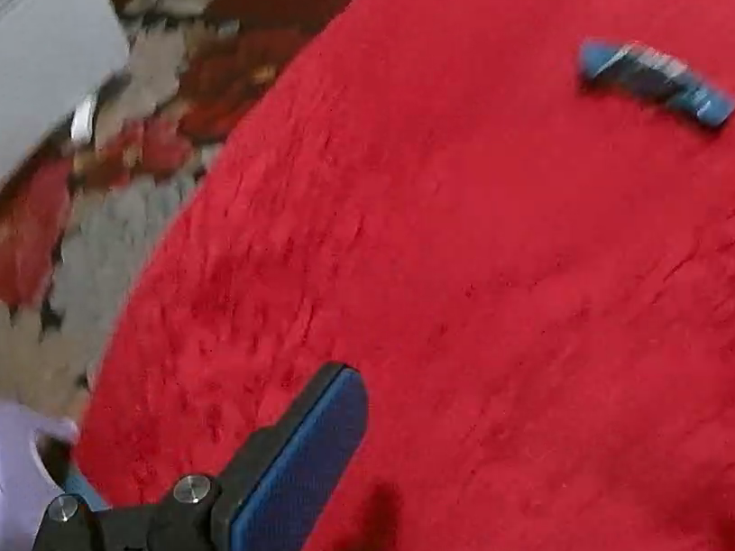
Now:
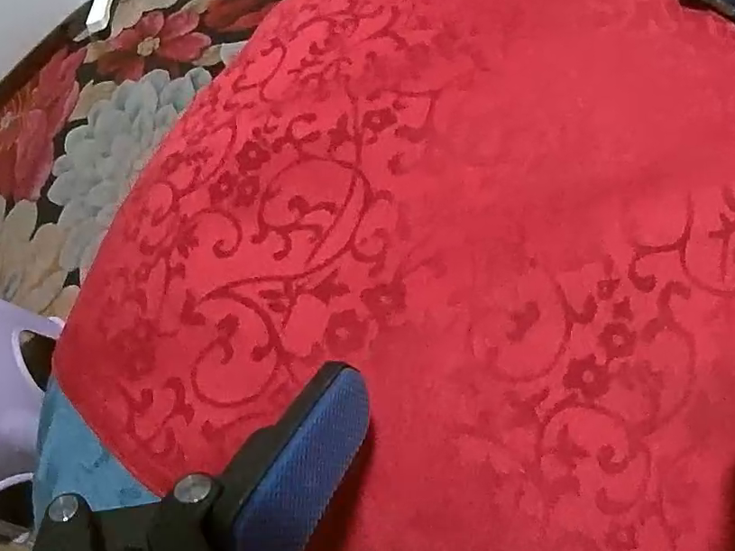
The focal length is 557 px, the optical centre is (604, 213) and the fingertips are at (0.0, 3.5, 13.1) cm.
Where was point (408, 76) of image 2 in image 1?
[340, 195]
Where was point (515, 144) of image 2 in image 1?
[434, 246]
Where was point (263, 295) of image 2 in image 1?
[240, 387]
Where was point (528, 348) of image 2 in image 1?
[455, 420]
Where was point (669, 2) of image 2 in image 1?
[571, 93]
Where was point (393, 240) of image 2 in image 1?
[338, 336]
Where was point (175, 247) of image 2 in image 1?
[167, 350]
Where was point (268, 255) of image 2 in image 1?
[241, 354]
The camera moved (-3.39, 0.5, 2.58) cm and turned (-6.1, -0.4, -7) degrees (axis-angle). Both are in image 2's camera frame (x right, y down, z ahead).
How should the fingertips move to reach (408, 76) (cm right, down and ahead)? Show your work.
In image 1: (340, 195)
Lens distortion: too large to triangulate
Depth by eye ≈ 18.7 cm
Right of the camera ≈ -7.1 cm
Down from the camera ≈ -4.9 cm
Offset = (right, down, depth) − fingertips = (-7.1, -4.9, 18.7) − (0.0, 3.5, 13.1) = (-7.1, -8.4, 5.6) cm
Between the fingers? no
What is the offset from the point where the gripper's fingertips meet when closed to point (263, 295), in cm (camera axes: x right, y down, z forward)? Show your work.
In image 1: (240, 387)
Lens distortion: too large to triangulate
Depth by eye ≈ 13.7 cm
Right of the camera ≈ -9.8 cm
Down from the camera ≈ 2.3 cm
Offset = (right, down, depth) − fingertips = (-9.8, 2.3, 13.7) − (0.0, 3.5, 13.1) = (-9.8, -1.2, 0.6) cm
Between the fingers? no
